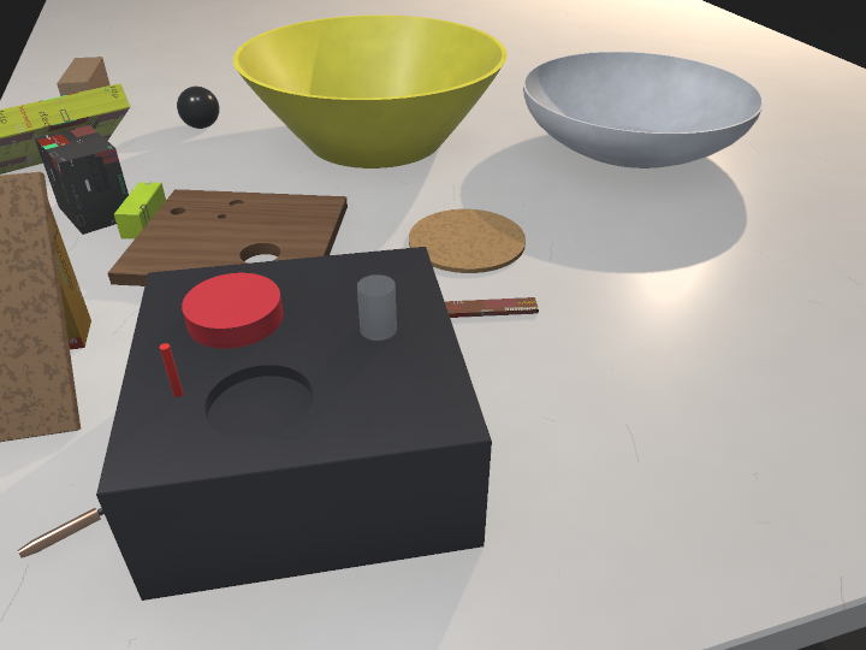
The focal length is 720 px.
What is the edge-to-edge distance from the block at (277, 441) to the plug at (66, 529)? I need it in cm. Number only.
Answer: 1.4
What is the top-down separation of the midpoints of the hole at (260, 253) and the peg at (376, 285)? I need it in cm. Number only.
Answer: 20.5
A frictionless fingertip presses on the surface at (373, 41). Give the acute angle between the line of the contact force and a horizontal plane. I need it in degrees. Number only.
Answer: 33
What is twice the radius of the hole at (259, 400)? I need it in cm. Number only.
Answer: 4.9
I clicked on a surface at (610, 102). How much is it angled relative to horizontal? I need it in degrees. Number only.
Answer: 33
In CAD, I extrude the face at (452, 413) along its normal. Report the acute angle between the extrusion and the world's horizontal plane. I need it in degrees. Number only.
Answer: 90
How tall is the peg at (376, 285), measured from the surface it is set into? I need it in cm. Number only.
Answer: 2.7
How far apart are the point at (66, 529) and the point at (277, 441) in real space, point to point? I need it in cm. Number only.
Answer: 13.3
